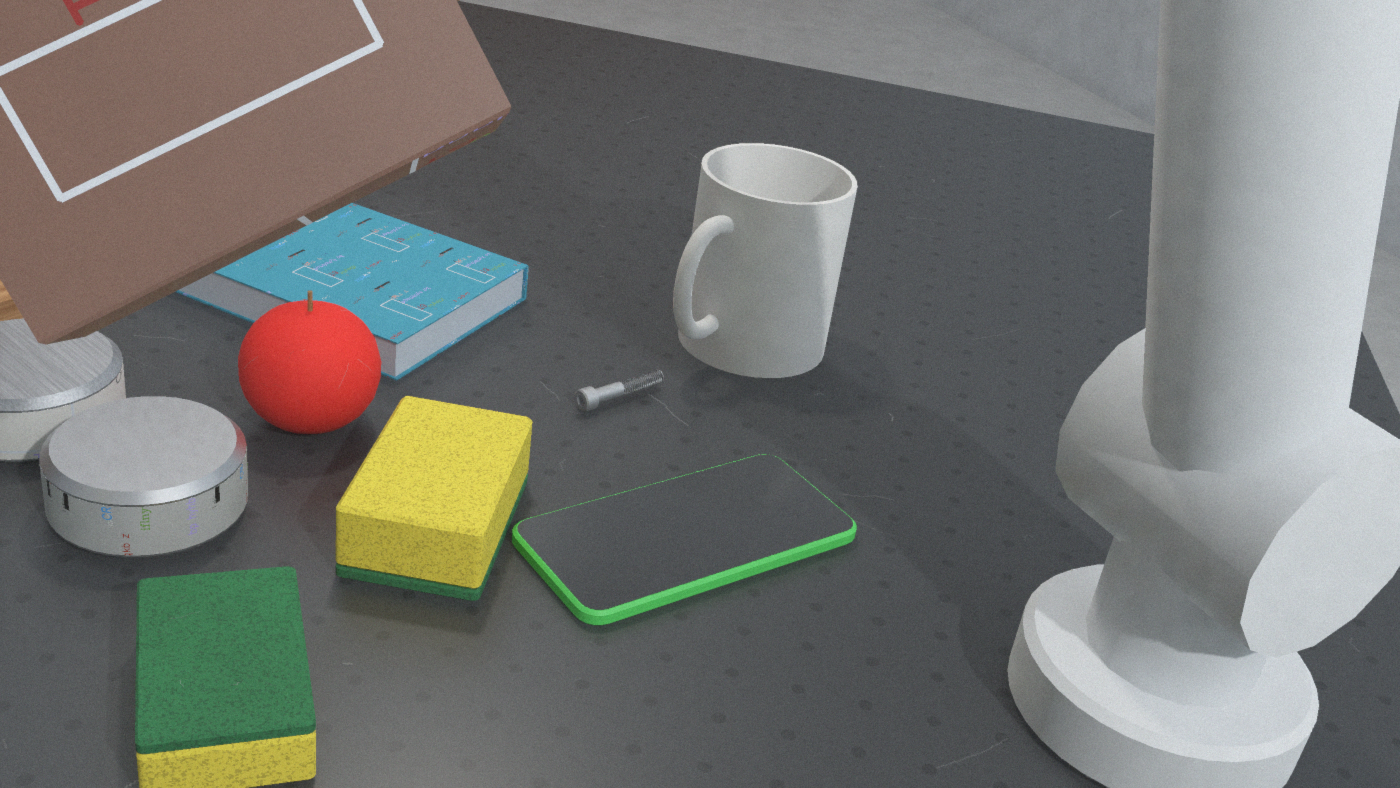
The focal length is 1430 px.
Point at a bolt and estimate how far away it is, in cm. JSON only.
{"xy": [616, 389], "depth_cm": 77.2}
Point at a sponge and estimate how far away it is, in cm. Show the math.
Position in the image: (434, 499)
Endpoints: (351, 482), (514, 511)
Apparent size = √((514 − 351)² + (511 − 482)²) = 166 px
Real size ≈ 7.4 cm
Depth = focal length × real size ÷ apparent size = 1430 × 7.4 ÷ 166 = 63.7 cm
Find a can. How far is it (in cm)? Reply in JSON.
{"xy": [144, 477], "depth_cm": 60.5}
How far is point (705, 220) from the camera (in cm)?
79.8
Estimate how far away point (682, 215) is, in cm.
101.1
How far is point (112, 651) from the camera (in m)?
0.563
